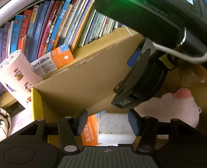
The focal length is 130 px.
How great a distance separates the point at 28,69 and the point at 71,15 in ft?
0.686

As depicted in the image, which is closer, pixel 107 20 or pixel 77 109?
pixel 77 109

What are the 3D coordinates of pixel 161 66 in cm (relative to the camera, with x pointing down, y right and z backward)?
(-1.2, 4.1, -8.2)

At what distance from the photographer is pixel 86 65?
214 millimetres

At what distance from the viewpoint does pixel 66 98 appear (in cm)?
23.3

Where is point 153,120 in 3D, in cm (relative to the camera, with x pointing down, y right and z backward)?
(2.9, 4.0, -9.2)

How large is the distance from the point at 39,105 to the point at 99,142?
10.7 centimetres

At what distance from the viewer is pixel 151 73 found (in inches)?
3.36

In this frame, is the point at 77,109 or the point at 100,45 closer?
the point at 77,109

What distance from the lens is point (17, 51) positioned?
0.225 metres

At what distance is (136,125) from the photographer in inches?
4.16

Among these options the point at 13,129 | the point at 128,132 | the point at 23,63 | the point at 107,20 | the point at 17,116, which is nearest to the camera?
the point at 128,132

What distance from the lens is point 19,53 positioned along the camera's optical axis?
21.0cm

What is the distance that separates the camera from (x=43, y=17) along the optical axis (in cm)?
29.8

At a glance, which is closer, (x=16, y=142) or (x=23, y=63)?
(x=16, y=142)

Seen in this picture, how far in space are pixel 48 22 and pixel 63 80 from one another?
21.8 cm

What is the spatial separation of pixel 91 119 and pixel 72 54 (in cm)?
23.7

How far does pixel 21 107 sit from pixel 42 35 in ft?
0.781

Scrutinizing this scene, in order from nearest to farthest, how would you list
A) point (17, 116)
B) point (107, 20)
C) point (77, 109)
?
point (77, 109)
point (17, 116)
point (107, 20)

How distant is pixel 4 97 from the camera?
1.117 feet

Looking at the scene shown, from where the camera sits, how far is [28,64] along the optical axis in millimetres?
236

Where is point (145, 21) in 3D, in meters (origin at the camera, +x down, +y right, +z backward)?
(-0.031, 0.021, -0.056)

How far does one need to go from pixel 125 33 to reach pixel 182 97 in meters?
0.315
